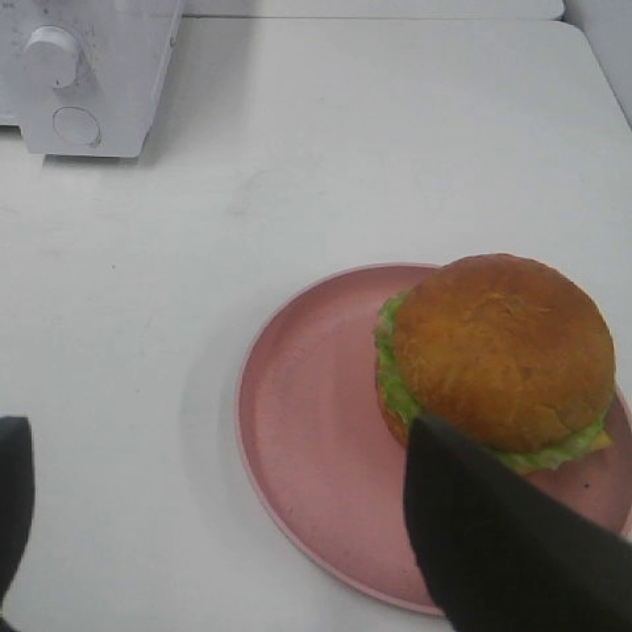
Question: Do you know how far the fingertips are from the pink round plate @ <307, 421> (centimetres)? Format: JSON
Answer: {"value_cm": 26.9}

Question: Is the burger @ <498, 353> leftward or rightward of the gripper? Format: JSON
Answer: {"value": "right"}

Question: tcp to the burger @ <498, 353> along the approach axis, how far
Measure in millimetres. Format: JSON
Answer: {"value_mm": 174}

